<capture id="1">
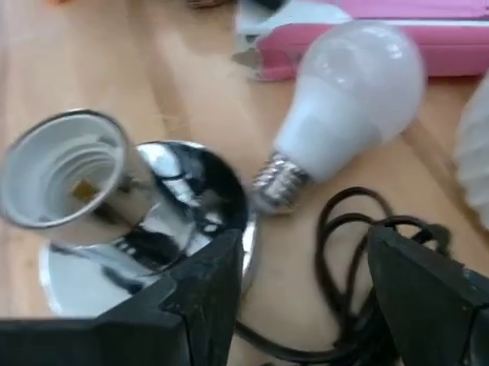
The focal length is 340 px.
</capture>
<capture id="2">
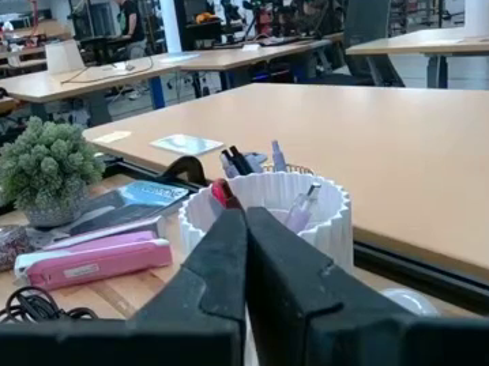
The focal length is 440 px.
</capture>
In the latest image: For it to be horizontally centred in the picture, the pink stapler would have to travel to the right.
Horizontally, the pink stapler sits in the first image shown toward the right.
